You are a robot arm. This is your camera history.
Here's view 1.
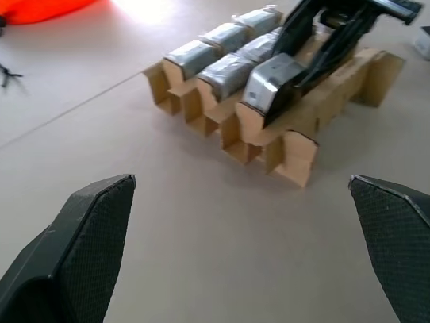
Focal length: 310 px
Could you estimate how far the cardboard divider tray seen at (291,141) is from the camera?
22.0 cm
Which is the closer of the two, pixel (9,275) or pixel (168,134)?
pixel (9,275)
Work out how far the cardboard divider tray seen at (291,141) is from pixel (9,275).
19.0 cm
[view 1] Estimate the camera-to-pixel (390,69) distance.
27.4 cm
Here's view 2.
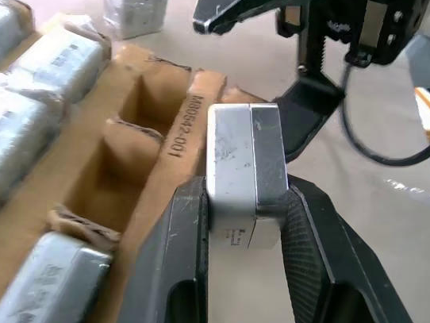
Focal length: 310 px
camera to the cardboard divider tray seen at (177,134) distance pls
14.7 cm
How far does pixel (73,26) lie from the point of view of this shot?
14.9 cm
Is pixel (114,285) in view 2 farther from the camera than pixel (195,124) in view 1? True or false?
false
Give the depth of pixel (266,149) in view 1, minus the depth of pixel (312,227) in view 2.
15.0 cm
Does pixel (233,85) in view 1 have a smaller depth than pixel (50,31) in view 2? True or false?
false
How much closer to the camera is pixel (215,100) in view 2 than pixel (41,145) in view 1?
10.1 cm
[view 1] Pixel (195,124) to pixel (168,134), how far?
2.8 cm
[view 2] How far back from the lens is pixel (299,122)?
14.9 cm
